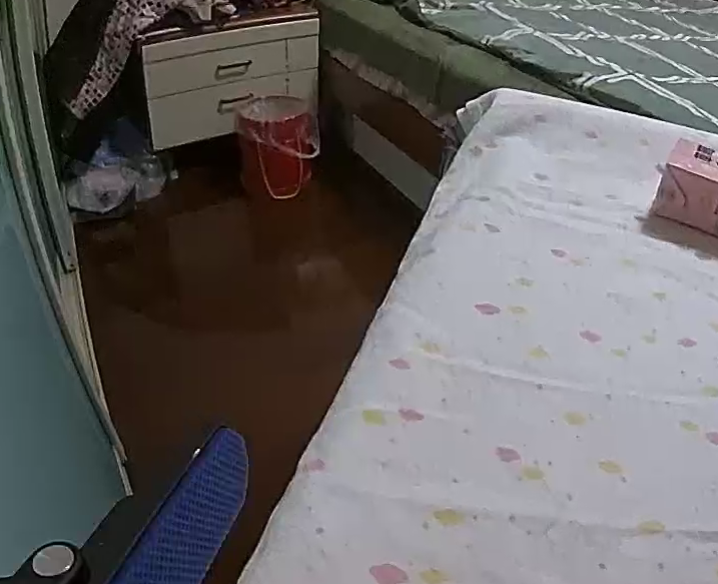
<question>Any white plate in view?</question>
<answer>Nope</answer>
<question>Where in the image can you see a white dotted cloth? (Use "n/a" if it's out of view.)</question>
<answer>515,504</answer>
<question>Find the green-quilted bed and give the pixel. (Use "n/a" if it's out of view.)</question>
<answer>675,53</answer>
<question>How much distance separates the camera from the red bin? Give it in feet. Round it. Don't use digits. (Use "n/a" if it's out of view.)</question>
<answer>Six feet</answer>
